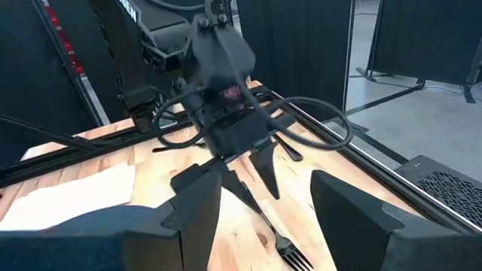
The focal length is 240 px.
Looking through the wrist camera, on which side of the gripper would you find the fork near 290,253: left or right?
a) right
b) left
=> a)
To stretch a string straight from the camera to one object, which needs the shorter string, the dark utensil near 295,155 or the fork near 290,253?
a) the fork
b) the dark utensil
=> a)
